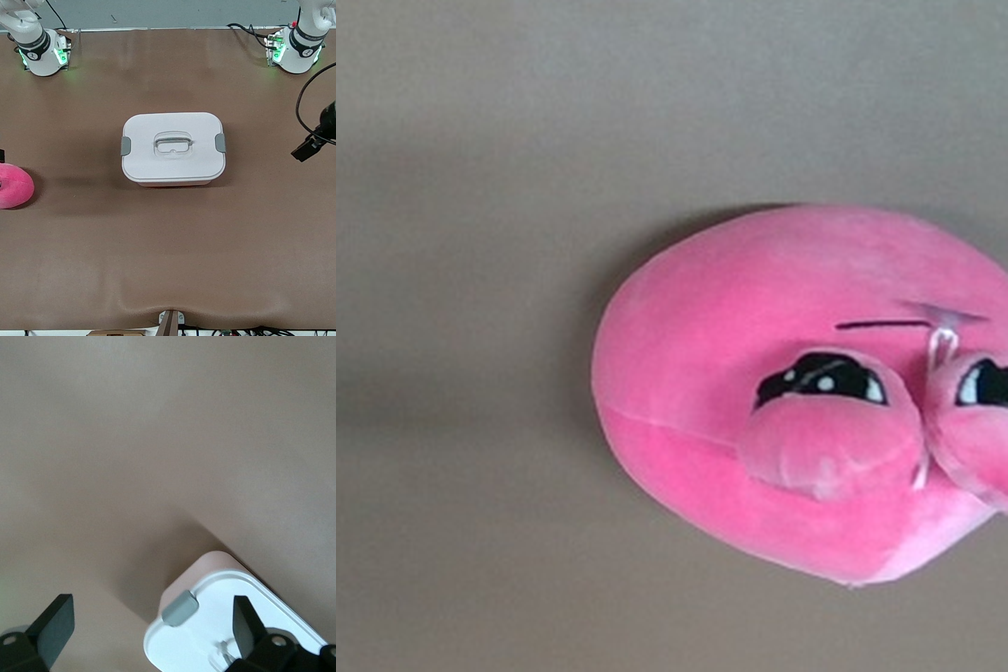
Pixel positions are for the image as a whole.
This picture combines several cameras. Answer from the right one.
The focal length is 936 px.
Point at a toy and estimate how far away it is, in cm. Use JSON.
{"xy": [830, 412], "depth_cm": 27.7}
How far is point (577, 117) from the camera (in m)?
0.420
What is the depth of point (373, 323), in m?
0.453
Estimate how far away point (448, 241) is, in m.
0.439
